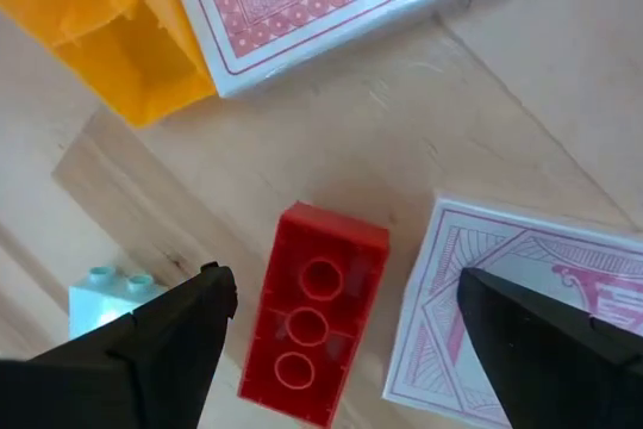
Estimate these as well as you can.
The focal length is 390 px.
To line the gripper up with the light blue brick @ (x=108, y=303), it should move 3 inches left and 1 inch down.
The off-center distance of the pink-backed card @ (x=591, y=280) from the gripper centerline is 3 inches right.
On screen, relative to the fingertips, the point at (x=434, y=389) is lower.
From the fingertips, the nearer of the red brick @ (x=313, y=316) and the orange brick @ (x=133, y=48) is the red brick.
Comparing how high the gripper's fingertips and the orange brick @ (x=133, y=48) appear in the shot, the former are lower.
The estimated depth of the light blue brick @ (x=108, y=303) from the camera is 5 inches.
